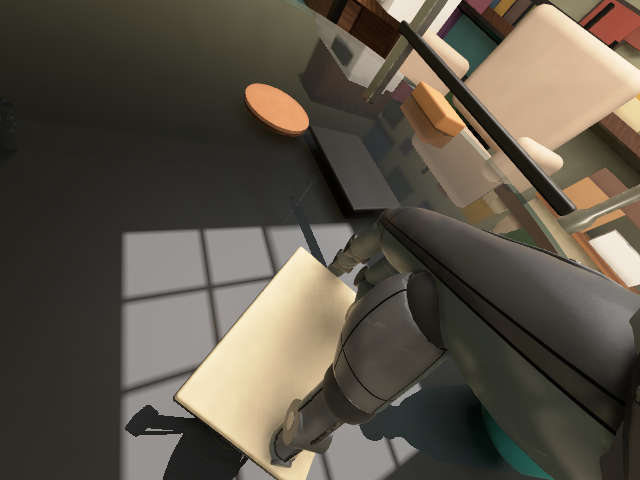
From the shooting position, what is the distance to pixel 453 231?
0.090 meters

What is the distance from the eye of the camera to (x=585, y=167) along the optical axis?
2140 mm

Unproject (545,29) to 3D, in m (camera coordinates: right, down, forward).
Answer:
(1.298, -1.211, 1.409)

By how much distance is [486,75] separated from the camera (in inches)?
65.00

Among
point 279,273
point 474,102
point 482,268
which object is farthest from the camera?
point 474,102

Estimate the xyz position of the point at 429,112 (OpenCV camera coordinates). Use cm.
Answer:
(34.5, -40.1, 77.1)

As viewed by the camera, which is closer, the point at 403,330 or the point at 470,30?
the point at 403,330

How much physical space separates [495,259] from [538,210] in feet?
8.884

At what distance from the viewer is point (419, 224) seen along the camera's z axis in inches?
4.13

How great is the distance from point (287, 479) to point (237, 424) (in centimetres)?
4.2

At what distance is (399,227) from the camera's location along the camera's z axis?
114 millimetres

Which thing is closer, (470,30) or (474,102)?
(474,102)

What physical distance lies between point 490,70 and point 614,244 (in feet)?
5.026

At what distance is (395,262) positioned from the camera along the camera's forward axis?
0.113m

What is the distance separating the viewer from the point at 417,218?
0.110m

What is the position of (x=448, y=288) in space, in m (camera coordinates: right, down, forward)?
(0.039, 0.015, 0.074)

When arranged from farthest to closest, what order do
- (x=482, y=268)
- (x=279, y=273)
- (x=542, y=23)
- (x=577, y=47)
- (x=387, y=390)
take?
(x=542, y=23)
(x=577, y=47)
(x=279, y=273)
(x=387, y=390)
(x=482, y=268)

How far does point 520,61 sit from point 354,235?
6.868 ft

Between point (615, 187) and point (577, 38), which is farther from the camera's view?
point (615, 187)

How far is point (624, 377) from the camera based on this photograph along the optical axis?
42mm

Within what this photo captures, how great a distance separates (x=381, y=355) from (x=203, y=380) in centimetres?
11.4

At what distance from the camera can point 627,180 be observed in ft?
6.460

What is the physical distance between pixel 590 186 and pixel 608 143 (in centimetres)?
56.1
